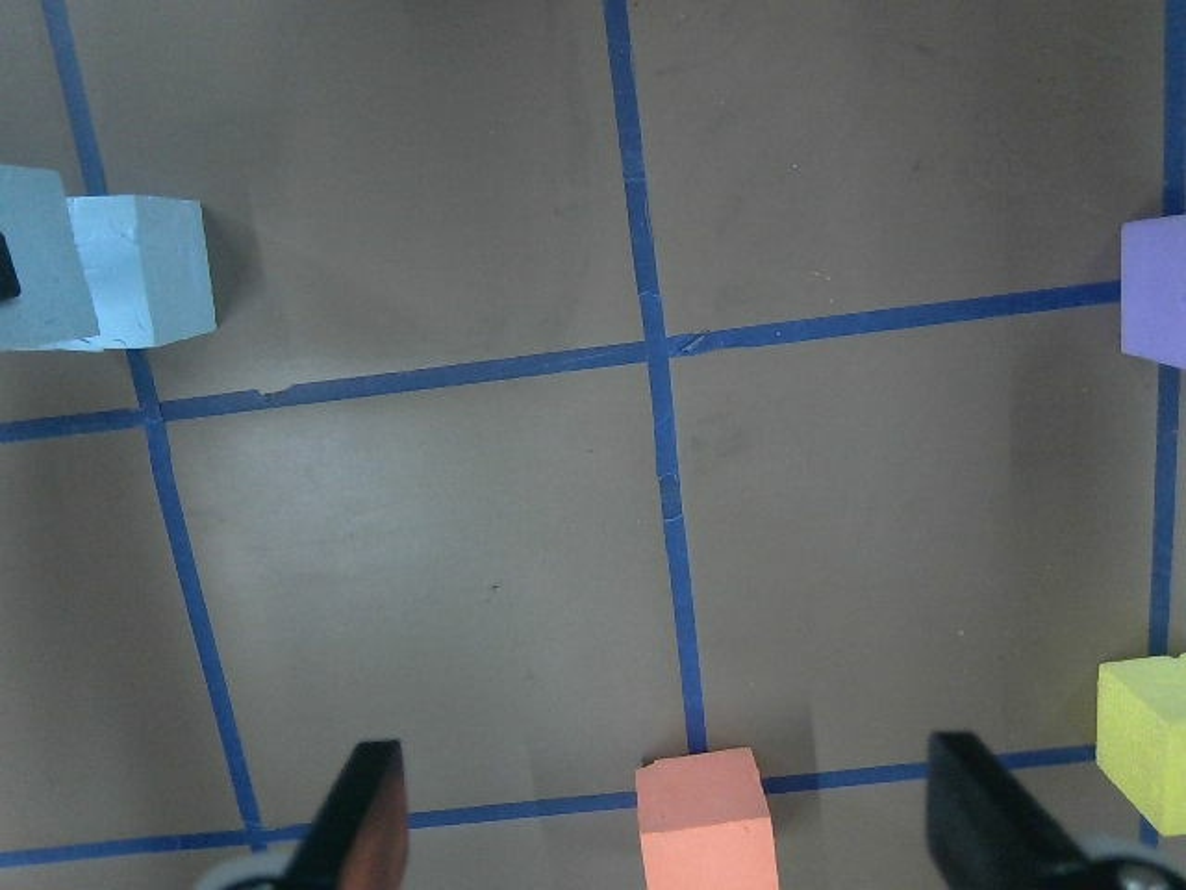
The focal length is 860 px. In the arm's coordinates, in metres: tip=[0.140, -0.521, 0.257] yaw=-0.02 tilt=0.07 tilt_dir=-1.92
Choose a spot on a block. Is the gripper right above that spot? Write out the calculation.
Block: at (706, 829)
Spot straight below the gripper: (634, 469)
Gap right in the picture ≈ 0.029 m
Gap up in the picture ≈ -0.157 m
Picture right, in the arm's axes = (cos(yaw), sin(yaw)) = (cos(-0.02), sin(-0.02)) = (1.000, -0.020)
Picture up, in the arm's axes = (-sin(yaw), cos(yaw)) = (0.020, 1.000)
Move = gap right × picture right + gap up × picture up = 0.029 × (1.000, -0.020) + (-0.157) × (0.020, 1.000) = (0.026, -0.158) m
New position = tip + move = (0.140, -0.521) + (0.026, -0.158) = (0.166, -0.679) m
Distance to move = √(0.026² + (-0.158)²) = 0.160 m
Lined up (within 0.02 m)? 0.160 ≥ 0.02, so no
